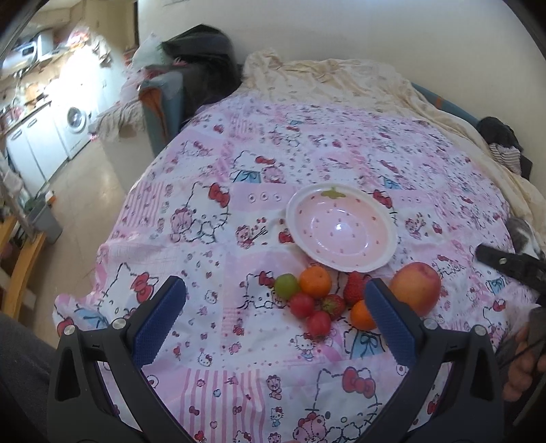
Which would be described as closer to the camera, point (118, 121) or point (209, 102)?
point (118, 121)

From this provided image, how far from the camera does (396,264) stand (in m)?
0.299

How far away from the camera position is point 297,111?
2.394 ft

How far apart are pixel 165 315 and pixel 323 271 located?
0.215m

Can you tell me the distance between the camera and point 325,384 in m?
0.167

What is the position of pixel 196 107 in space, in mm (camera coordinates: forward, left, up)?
(557, 243, 347)

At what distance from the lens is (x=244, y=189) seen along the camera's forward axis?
1.218 feet

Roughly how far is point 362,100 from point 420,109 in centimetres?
38.1

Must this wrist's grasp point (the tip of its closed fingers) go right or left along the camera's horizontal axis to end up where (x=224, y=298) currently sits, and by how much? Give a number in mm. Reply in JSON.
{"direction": "left", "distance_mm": 61}

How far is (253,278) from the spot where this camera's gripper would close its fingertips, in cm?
14.0

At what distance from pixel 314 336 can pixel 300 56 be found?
168.9 centimetres

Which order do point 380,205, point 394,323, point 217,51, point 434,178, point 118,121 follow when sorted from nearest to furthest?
1. point 394,323
2. point 380,205
3. point 434,178
4. point 118,121
5. point 217,51

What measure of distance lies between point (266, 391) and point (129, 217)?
338 millimetres

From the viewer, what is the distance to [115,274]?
0.762ft

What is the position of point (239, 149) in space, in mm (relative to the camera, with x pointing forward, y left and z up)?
(473, 83, 162)

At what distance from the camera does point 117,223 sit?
293 mm

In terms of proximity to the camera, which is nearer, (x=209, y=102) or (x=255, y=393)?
(x=255, y=393)

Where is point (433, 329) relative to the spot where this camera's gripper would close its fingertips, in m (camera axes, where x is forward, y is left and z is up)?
(-0.075, -0.062, -0.008)

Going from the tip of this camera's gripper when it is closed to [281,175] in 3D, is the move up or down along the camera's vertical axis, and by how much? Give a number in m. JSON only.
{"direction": "up", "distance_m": 0.120}

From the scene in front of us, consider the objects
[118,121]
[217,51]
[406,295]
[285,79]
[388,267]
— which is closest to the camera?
[406,295]

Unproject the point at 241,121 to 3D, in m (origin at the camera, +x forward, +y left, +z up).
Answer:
(0.565, 0.095, 0.285)

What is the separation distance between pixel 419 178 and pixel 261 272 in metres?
0.483

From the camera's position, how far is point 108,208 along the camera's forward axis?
1.075 metres

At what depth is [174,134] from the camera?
1.636ft

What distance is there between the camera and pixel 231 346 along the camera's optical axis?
208 millimetres

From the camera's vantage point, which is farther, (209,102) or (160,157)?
(209,102)

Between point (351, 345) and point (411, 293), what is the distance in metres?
0.100
